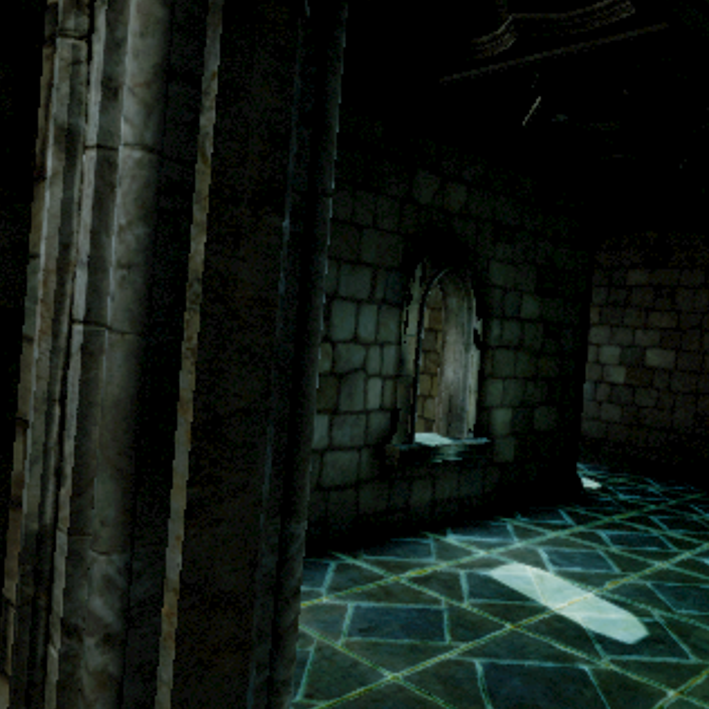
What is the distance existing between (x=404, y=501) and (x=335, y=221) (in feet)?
9.87

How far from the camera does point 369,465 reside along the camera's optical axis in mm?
7197

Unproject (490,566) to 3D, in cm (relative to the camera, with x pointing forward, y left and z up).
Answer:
(657, -129, -197)

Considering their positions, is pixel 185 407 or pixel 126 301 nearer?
pixel 126 301

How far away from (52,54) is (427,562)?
5.52 metres

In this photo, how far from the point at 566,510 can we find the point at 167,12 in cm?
838

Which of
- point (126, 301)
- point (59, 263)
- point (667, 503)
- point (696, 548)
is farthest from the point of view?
point (667, 503)

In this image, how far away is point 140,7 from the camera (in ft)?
5.45

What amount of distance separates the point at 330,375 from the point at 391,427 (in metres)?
1.00

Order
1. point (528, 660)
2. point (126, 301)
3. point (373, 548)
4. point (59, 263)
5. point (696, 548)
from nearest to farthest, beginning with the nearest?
1. point (126, 301)
2. point (59, 263)
3. point (528, 660)
4. point (373, 548)
5. point (696, 548)

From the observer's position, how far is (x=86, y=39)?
178cm

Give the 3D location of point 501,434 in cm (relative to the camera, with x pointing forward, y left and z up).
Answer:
(859, -182, -98)

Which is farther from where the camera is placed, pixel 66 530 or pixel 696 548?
pixel 696 548

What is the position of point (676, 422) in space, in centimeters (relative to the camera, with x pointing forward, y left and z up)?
(1171, -553, -119)

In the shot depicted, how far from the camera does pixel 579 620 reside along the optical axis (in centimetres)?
538

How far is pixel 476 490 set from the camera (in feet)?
27.4

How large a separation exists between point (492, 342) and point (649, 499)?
374 centimetres

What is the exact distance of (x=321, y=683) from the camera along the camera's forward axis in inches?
169

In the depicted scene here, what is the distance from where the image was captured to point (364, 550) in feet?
22.6

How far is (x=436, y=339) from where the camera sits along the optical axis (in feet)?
37.2

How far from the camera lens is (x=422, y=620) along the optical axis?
5.28m

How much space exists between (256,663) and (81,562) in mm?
566

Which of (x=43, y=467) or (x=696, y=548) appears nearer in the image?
(x=43, y=467)
